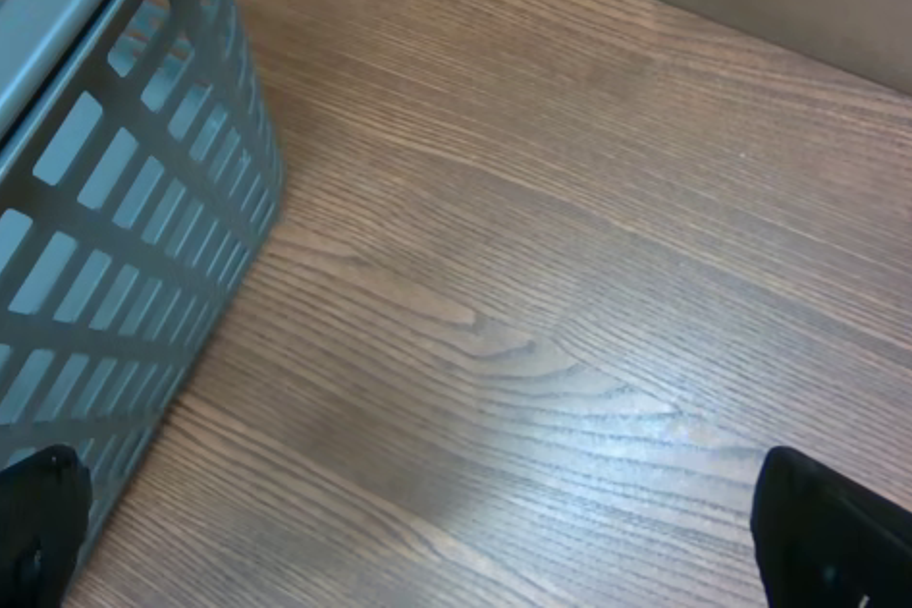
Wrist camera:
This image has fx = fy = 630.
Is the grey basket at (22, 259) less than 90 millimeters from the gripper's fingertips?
No.

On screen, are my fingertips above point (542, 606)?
Yes.

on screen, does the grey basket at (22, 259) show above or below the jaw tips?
Above.

